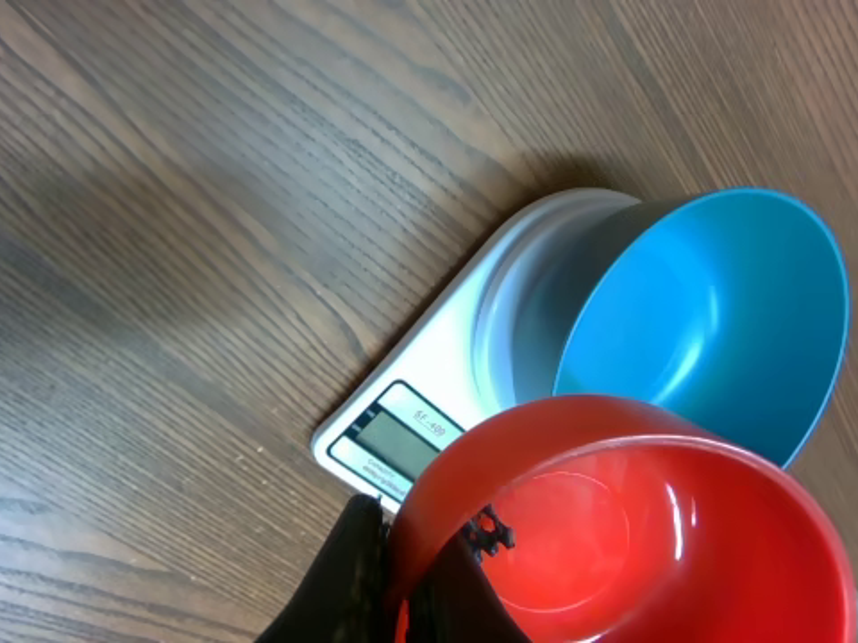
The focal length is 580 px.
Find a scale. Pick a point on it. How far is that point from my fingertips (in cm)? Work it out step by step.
Where the fingertips would meet: pixel (401, 528), depth ≈ 9.5 cm
Scale: pixel (447, 383), depth ≈ 30.1 cm
Forward = object depth - fingertip depth = 30.1 - 9.5 = 20.6 cm
Right of the fingertips ≈ 2.2 cm
Down from the fingertips ≈ -0.3 cm
Straight-line distance = √(forward² + right² + down²) = √(20.6² + 2.2² + (-0.3)²) = 20.7 cm
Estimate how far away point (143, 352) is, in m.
0.27
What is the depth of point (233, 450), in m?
0.29
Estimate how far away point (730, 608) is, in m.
0.10
